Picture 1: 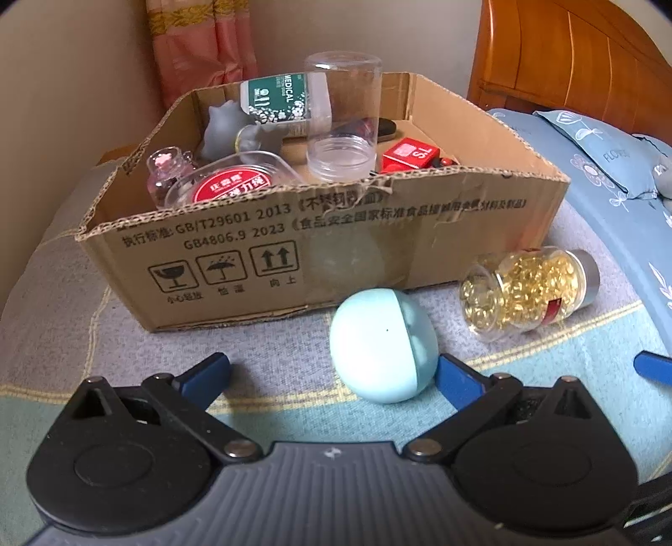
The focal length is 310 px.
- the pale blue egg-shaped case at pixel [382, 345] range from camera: 0.130 m.
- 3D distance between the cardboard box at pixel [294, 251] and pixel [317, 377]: 0.062 m.
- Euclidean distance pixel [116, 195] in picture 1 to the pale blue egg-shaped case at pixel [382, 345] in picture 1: 0.152 m.
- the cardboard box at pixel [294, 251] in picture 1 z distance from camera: 0.133 m.
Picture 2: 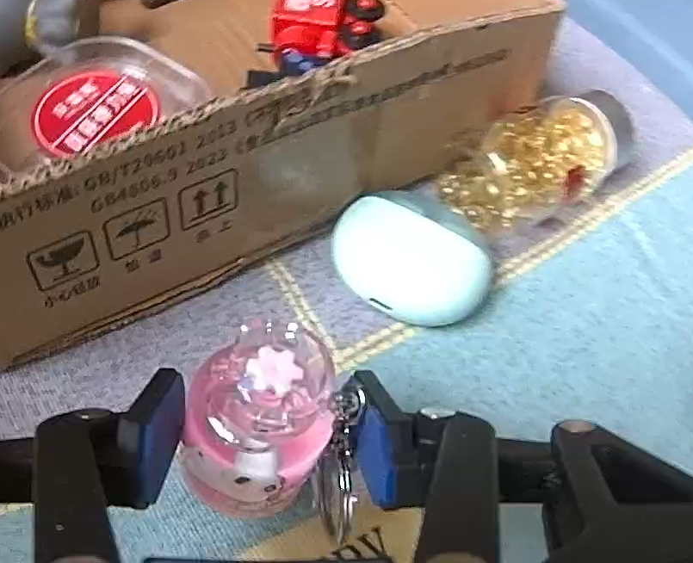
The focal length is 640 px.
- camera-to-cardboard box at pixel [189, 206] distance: 0.188 m.
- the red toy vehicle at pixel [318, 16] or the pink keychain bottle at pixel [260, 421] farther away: The red toy vehicle.
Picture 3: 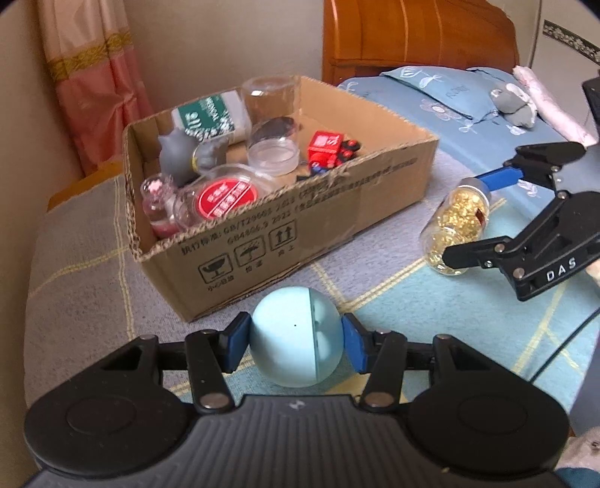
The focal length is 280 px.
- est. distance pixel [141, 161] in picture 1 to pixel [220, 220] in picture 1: 0.104 m.
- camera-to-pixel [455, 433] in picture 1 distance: 0.063 m.
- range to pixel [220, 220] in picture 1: 0.112 m.
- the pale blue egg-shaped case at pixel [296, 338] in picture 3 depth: 0.129 m.
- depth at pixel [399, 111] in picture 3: 0.712 m.
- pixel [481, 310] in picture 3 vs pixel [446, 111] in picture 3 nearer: Pixel [481, 310] in picture 3.
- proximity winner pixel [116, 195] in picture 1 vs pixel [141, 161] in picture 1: Pixel [116, 195] in picture 1.
